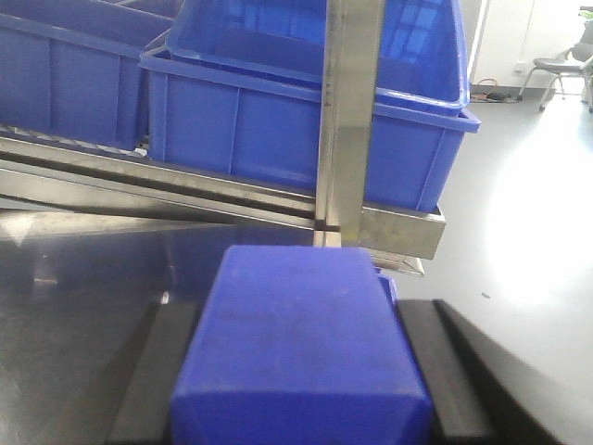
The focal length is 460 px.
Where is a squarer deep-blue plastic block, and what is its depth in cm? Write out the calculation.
Pixel: (299, 359)
Edges: (191, 345), (408, 345)
Size in the image = 408 - 191 = 217 px
True size ≈ 4.1 cm
Distance from the camera = focal length · true size / size in the image = 460 · 4.1 / 217 = 8.7 cm
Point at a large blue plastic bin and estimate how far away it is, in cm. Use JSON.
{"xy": [258, 37], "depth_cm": 91.6}
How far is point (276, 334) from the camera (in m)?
0.091
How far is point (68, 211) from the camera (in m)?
0.648
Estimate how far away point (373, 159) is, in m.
0.668
